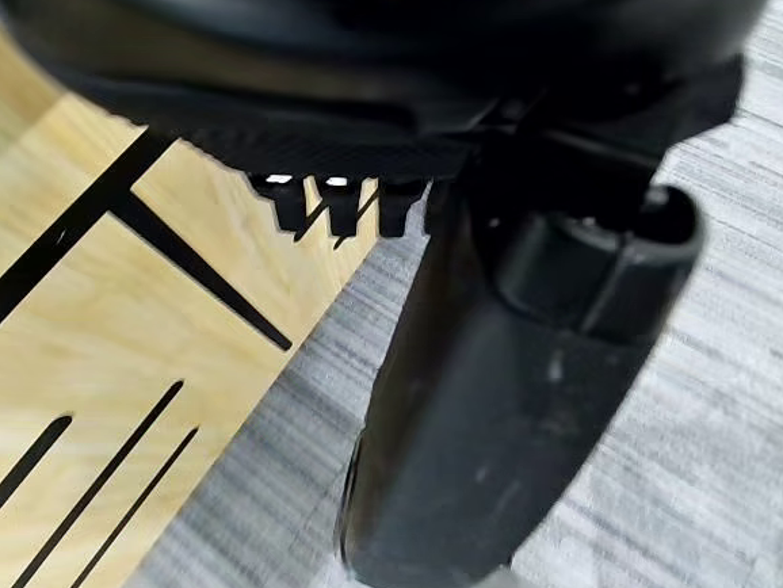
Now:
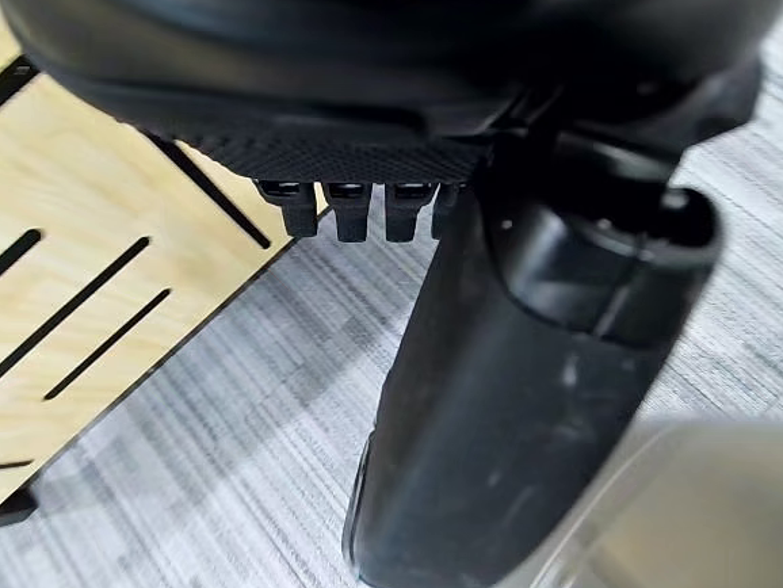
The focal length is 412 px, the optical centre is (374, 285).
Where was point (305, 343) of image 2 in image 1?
[339, 443]
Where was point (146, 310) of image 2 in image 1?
[173, 459]
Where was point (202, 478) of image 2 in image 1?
out of view
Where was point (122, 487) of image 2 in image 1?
out of view
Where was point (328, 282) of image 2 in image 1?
[349, 369]
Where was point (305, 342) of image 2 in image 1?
[338, 442]
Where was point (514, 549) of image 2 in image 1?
on the gripper
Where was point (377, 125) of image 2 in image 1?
on the gripper
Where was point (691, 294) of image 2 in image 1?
on the gripper
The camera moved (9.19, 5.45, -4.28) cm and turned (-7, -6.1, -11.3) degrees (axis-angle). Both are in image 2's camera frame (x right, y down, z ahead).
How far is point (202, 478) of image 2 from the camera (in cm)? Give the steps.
Match in image 1: out of view, so can't triangulate
Depth: about 65.1 cm
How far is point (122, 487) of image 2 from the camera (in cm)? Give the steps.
Match in image 1: out of view, so can't triangulate
Depth: about 67.0 cm
